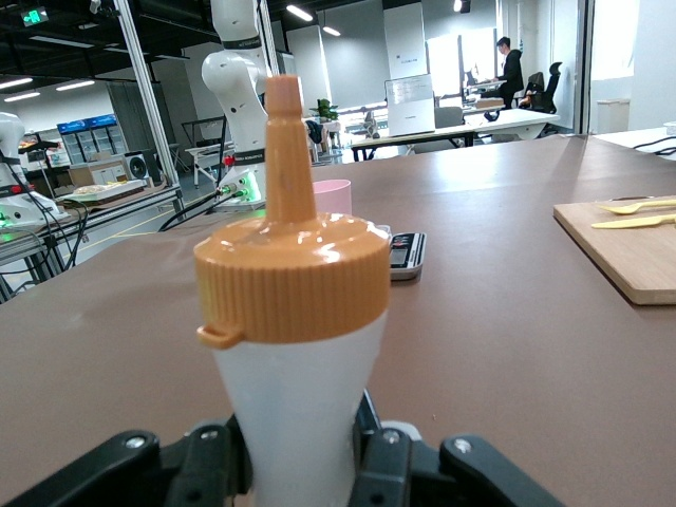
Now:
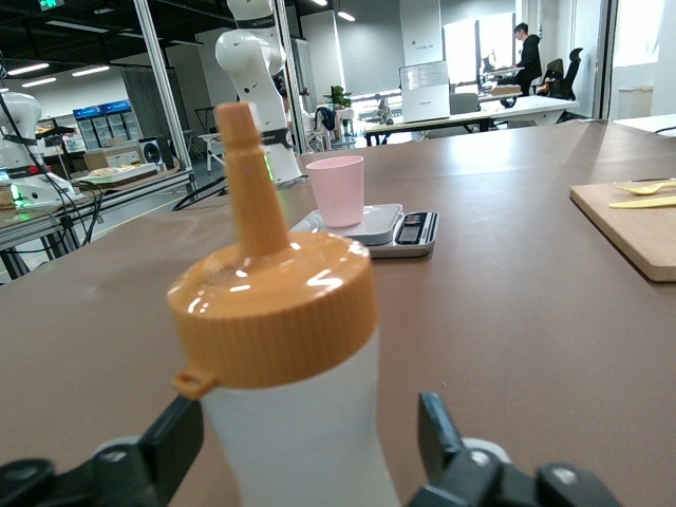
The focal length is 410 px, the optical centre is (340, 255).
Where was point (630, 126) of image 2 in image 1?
[609, 141]
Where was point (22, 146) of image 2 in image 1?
[5, 165]
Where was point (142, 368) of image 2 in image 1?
[129, 403]
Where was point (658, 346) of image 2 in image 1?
[642, 374]
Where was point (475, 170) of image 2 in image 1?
[461, 187]
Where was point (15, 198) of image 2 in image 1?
out of view
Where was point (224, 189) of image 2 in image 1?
[212, 208]
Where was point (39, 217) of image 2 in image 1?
[22, 237]
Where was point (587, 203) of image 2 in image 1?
[571, 223]
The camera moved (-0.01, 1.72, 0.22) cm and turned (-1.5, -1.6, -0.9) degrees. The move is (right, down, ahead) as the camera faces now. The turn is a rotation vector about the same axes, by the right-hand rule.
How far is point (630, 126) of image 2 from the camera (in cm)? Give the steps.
In image 1: (609, 141)
Lens distortion: small
Corrected for the turn = (609, 141) rotated by (1.5, 1.6, 0.9) degrees = (630, 131)
Parallax in y = 131 - 126 = 5 px, too small to triangulate
Depth by eye ≈ 127.5 cm
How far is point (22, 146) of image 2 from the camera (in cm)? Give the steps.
In image 1: (5, 165)
Lens distortion: small
Corrected for the turn = (5, 165) rotated by (1.5, 1.6, 0.9) degrees = (23, 151)
Parallax in y = 151 - 146 = 5 px, too small to triangulate
Depth by eye ≈ 138.4 cm
